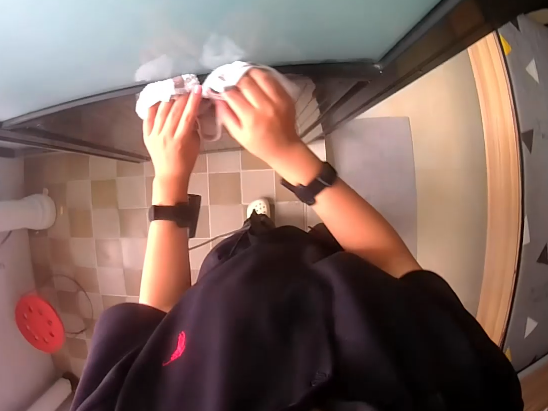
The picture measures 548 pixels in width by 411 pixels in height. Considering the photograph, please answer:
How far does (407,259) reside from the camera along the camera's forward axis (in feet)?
1.243

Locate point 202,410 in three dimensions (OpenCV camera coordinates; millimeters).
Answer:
(-39, 132, 163)

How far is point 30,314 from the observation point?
40.98 inches

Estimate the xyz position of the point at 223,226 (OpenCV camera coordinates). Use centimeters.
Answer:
(-21.9, 9.2, 133.5)

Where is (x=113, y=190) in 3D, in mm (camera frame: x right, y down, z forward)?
(-748, -66, 1312)

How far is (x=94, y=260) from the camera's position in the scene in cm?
132.6

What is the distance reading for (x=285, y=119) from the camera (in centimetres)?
37.3

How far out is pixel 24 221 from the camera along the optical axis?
1087mm

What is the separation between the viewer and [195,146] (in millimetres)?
416

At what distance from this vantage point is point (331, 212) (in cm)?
39.6

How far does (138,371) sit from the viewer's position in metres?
0.200

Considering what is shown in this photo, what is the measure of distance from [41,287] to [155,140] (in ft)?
4.993

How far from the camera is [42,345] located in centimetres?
106.3
